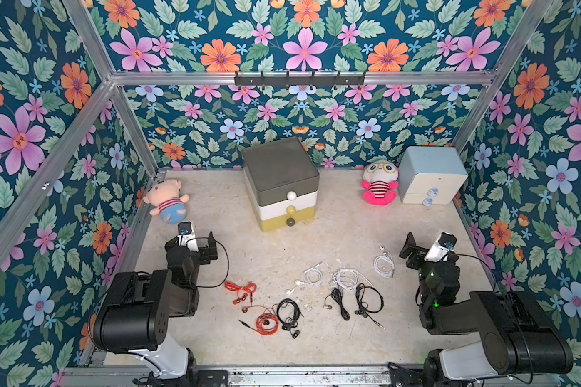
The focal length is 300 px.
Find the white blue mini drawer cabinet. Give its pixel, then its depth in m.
(420, 176), 1.005 m
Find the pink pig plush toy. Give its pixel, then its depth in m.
(164, 194), 1.059 m
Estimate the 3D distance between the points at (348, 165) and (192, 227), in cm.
70.6
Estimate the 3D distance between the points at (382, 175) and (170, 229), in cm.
77.9
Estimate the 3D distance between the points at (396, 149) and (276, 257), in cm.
63.9
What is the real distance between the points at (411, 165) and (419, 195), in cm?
12.7
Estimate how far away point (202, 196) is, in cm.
114.6
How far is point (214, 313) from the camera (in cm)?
87.9
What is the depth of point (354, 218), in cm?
108.9
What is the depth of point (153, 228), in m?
1.055
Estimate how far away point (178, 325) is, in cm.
84.8
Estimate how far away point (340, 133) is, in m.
1.136
